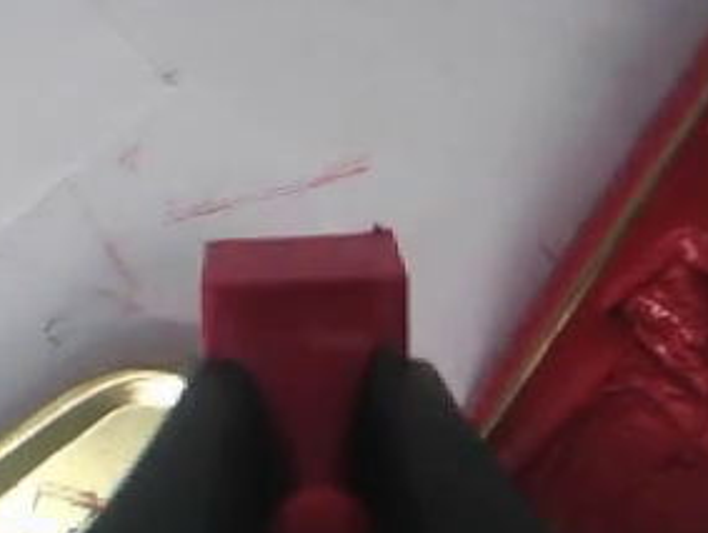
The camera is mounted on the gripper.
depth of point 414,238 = 23 cm
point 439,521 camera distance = 9 cm
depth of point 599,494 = 23 cm
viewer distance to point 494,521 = 9 cm
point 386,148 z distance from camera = 23 cm
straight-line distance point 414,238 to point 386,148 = 2 cm
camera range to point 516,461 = 23 cm
